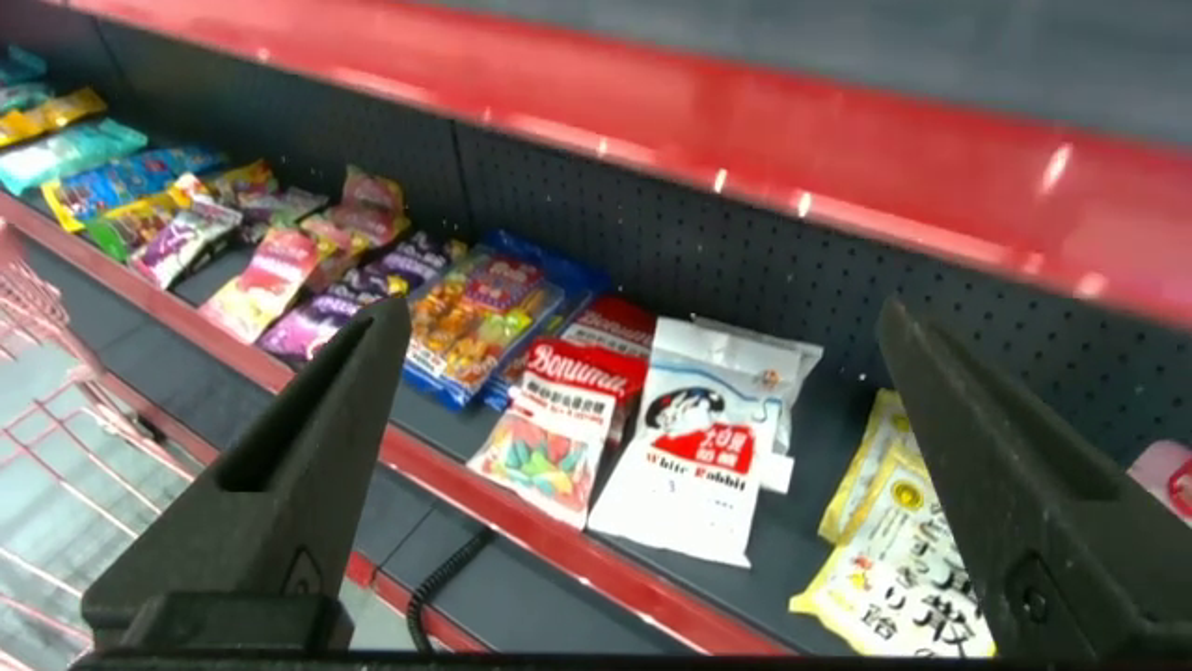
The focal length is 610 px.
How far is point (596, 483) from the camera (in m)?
0.569
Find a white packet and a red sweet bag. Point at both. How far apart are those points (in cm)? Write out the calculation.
White packet: at (677, 504), depth: about 53.7 cm
Red sweet bag: at (578, 392), depth: about 60.0 cm
Difference in the image plane: about 12.8 cm
Depth difference = 60.0 - 53.7 = 6.3 cm
Distance = sqrt(difference in the image plane^2 + depth difference^2) = sqrt(12.8^2 + 6.3^2) = 14.3 cm
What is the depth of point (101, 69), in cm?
114.3
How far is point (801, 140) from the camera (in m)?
0.198
